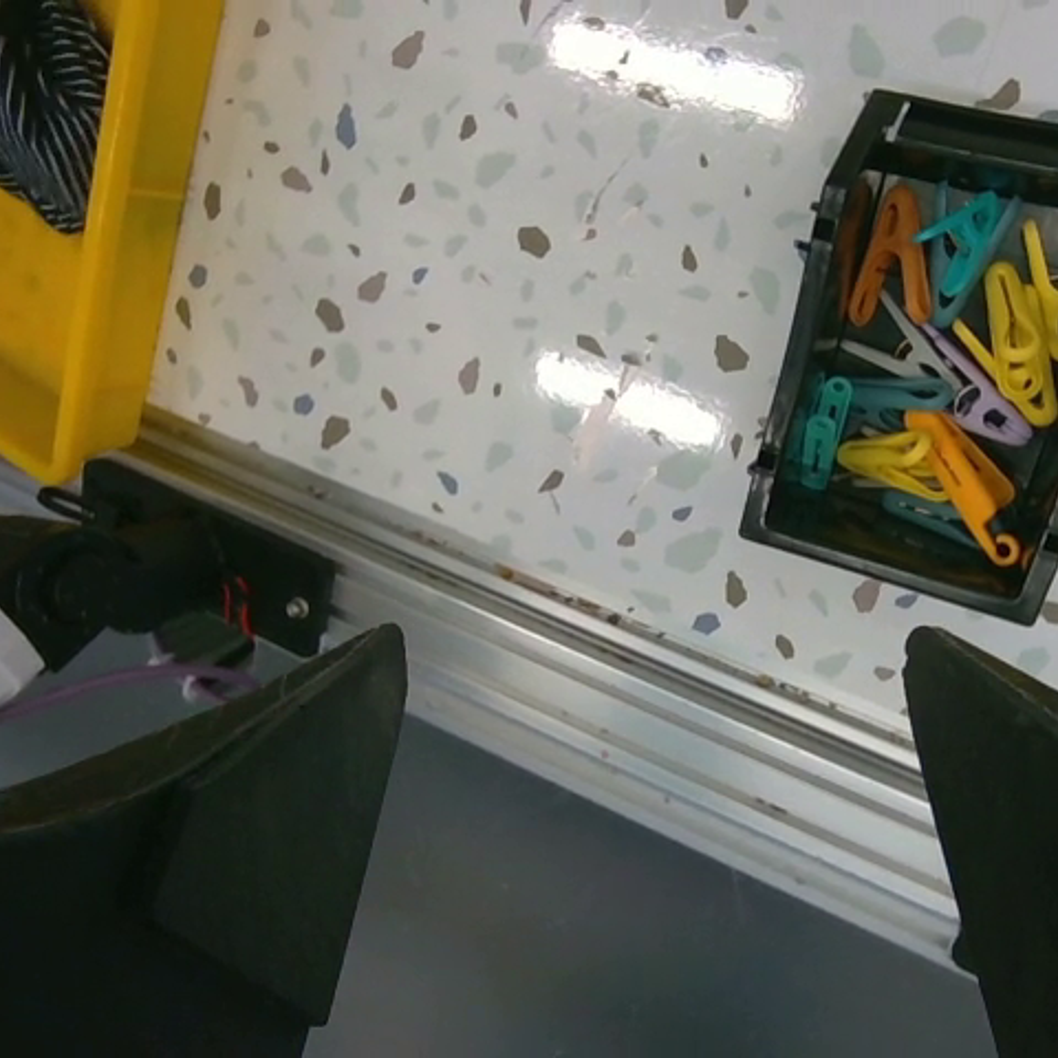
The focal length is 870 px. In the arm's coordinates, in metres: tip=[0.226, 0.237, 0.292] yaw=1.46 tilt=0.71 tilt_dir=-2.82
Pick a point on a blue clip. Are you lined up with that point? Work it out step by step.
Blue clip: at (832, 402)
Where the gripper would land, going straight down: (859, 452)
Error right in the image: about -0.013 m
Error up in the image: about 0.022 m
Image right, in the arm's axes = (cos(yaw), sin(yaw)) = (cos(1.46), sin(1.46)) = (0.111, 0.994)
Image up, in the arm's axes = (-sin(yaw), cos(yaw)) = (-0.994, 0.111)
Move = error right * image right + error up * image up = -0.013 * (0.111, 0.994) + 0.022 * (-0.994, 0.111) = (-0.023, -0.010) m
Target = tip + move = (0.226, 0.237) + (-0.023, -0.010) = (0.203, 0.227) m
Distance to move = sqrt((-0.023)^2 + (-0.010)^2) = 0.025 m
Lined up (within 0.02 m)? 0.025 >= 0.02, so no
